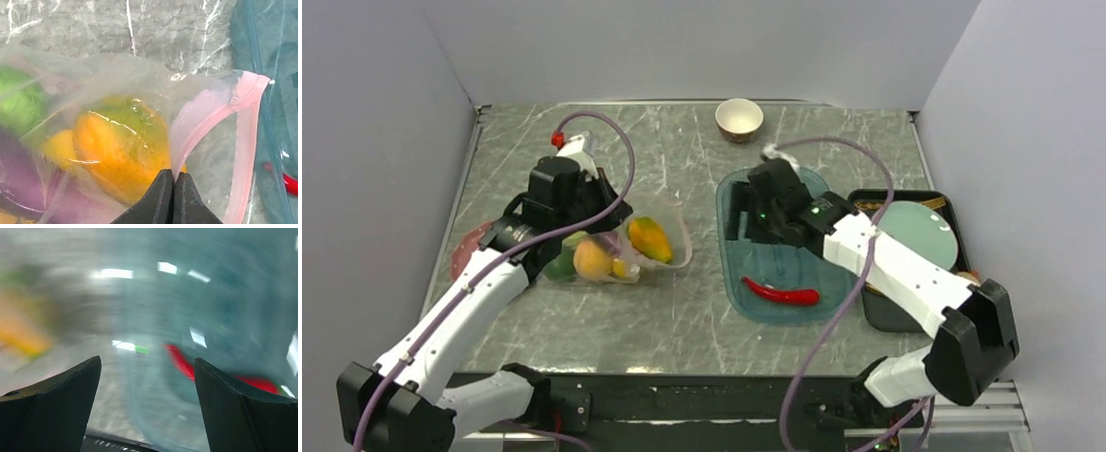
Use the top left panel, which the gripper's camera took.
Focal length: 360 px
Need depth of the zip-top bag near (129,74) from the camera. I need it in cm.
=> 36.7 cm
Who's farther from the camera here, the spot at pixel (114,15) or the spot at pixel (126,146)?
=> The spot at pixel (114,15)
What's the depth to the spot at pixel (275,76) in cm?
=> 44.3 cm
How far does the spot at pixel (12,4) lie from the point of view of this shot in cm?
=> 33.8 cm
I'd like the distance from the camera to the spot at pixel (133,61). I need it in cm.
=> 37.3 cm
Checking: how far is the spot at pixel (54,1) from my camera right now in cm?
=> 35.2 cm
